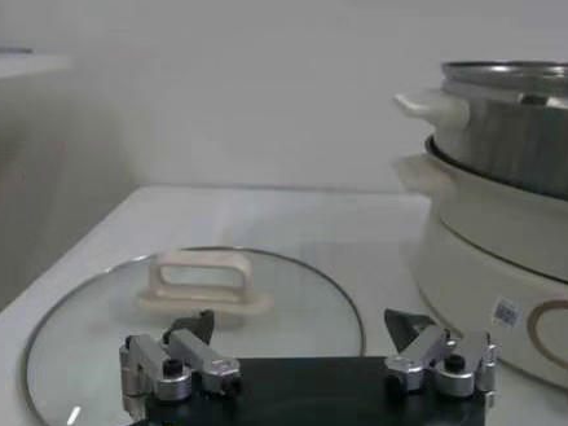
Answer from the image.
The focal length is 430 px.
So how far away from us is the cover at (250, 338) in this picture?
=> Roughly 0.364 meters
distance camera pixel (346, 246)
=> Roughly 0.530 meters
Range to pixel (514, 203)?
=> Roughly 0.295 meters
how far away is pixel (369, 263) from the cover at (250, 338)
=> Roughly 0.188 meters
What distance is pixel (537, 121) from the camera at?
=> Roughly 0.269 meters
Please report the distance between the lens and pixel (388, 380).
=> Roughly 0.153 meters
